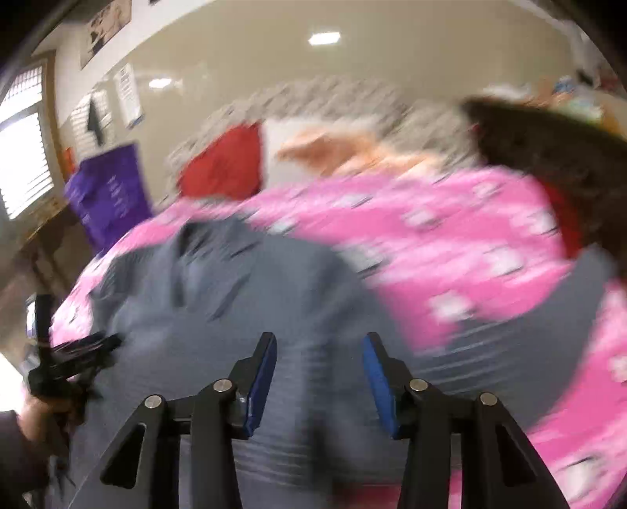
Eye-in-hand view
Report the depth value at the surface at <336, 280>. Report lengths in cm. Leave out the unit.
22.8
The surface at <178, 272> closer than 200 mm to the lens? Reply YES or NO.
NO.
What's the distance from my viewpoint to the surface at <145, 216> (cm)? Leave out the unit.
63.3
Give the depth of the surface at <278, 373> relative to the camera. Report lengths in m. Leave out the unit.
0.193
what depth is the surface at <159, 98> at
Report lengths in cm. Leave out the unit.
91.8
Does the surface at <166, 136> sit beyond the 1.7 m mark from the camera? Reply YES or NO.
NO.
